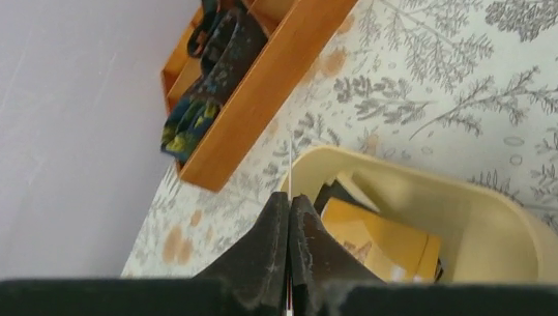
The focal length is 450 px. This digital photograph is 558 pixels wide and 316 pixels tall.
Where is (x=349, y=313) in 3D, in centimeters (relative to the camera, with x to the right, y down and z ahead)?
(0.5, 1.1, 3.2)

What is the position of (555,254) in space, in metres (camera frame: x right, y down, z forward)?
(0.115, 0.040, 0.182)

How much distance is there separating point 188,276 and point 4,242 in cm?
29.5

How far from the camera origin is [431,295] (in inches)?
1.29

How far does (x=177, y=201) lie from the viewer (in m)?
0.565

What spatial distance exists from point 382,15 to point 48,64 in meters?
0.437

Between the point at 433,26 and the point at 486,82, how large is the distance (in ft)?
0.240

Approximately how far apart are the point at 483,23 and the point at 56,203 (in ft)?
1.873

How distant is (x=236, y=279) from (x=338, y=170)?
0.234 m

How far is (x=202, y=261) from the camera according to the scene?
1.513 feet

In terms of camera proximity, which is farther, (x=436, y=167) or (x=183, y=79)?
(x=183, y=79)

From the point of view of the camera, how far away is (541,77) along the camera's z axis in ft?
0.779

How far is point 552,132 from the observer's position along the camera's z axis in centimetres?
22.3

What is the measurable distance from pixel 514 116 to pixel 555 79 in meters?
0.028

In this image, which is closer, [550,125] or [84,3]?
[550,125]

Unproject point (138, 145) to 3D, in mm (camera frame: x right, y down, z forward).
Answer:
(-203, -18, 655)

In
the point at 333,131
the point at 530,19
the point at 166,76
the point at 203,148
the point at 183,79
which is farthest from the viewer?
the point at 166,76

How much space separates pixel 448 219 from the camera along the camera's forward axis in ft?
0.808

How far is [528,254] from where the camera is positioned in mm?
207

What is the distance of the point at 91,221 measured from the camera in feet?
2.122

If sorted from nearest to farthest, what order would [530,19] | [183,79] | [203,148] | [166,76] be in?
[530,19] → [203,148] → [183,79] → [166,76]

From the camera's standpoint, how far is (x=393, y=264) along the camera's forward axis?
242 mm
